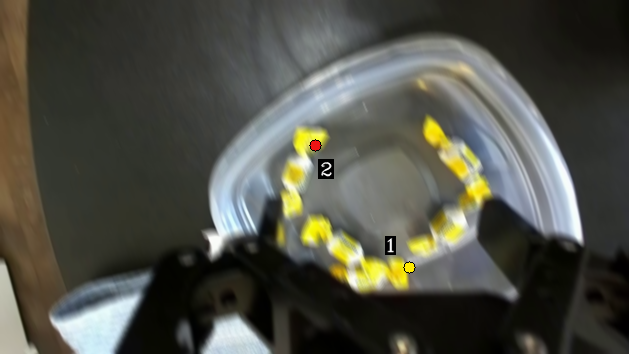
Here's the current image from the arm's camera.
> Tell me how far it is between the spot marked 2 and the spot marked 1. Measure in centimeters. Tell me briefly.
They're about 11.1 centimeters apart.
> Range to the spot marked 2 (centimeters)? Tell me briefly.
It's roughly 22.6 centimeters from the lens.
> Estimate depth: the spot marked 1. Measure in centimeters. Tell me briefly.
25.5 centimeters.
